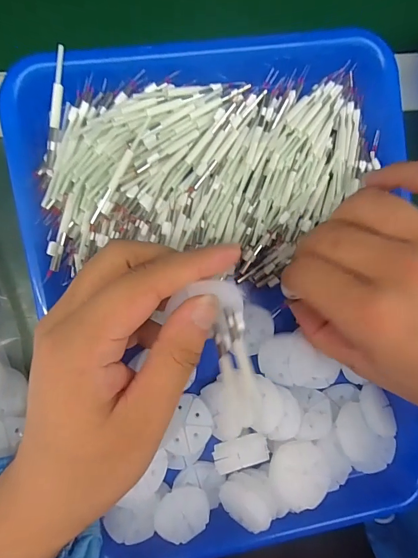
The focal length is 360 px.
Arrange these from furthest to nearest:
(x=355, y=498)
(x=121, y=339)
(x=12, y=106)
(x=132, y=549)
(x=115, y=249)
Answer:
(x=355, y=498) → (x=132, y=549) → (x=12, y=106) → (x=115, y=249) → (x=121, y=339)

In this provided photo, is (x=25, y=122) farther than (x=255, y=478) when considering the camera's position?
No

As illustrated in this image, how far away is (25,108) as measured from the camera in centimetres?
21.5

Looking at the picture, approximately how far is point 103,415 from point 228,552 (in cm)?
17.5

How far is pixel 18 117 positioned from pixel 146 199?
86 millimetres

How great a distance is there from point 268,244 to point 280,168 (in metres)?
0.050

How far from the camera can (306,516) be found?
0.257 m

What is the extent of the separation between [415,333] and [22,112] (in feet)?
0.781

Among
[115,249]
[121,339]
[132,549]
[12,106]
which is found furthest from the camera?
[132,549]

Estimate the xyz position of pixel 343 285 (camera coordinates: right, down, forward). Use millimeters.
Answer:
(65, 4, 176)

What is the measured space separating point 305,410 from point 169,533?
0.122m

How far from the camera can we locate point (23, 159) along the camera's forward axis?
0.714ft

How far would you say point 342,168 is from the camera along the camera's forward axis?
0.819ft

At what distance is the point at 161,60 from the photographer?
0.229 m

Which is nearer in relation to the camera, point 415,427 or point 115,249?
point 115,249

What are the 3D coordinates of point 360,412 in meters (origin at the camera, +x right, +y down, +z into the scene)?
(0.106, 0.094, 0.254)

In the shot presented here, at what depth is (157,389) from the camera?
153mm

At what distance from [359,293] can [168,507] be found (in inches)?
7.40

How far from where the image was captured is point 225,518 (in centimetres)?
25.1

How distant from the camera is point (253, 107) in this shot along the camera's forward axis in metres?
0.241

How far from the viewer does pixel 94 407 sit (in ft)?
0.475

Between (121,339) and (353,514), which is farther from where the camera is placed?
(353,514)

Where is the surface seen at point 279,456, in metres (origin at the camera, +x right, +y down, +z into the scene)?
(0.046, 0.116, 0.233)
